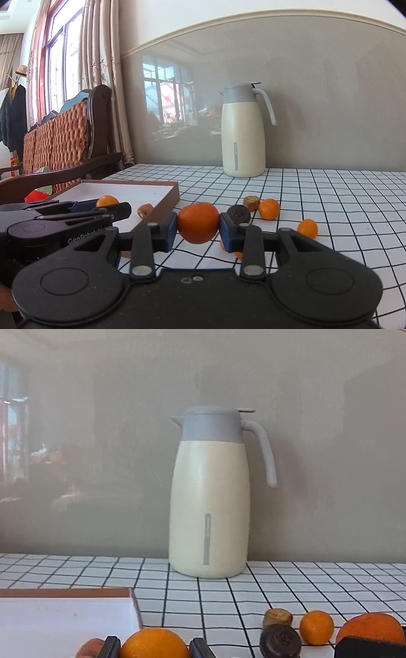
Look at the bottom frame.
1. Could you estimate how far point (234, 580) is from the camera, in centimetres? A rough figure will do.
54 cm
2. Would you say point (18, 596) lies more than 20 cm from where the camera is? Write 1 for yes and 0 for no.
1
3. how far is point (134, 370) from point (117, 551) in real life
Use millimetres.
362 mm
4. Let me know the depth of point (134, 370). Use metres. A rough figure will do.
0.66 m
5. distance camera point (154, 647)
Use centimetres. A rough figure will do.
12 cm
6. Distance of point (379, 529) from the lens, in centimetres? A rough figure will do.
70 cm
